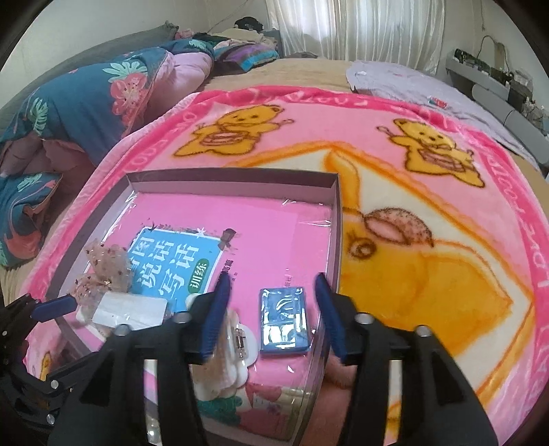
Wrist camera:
- Determine whether the point at (229, 133) is positioned at a distance of less than 30 centimetres from the camera. Reply YES or NO.
- NO.
- Determine whether the point at (388, 198) is positioned at a distance of less than 41 centimetres from the camera. Reply YES or NO.
- YES.
- Determine whether the point at (146, 168) is positioned at a distance of less than 60 centimetres from the camera. Reply YES or NO.
- YES.
- Determine whether the point at (185, 74) is positioned at a distance of less than 100 centimetres from the camera. Reply YES or NO.
- YES.
- Determine whether the point at (202, 73) is positioned at a distance of less than 40 centimetres from the camera. Reply YES or NO.
- NO.
- Say the depth of the point at (351, 65).
- About 86.3 centimetres.
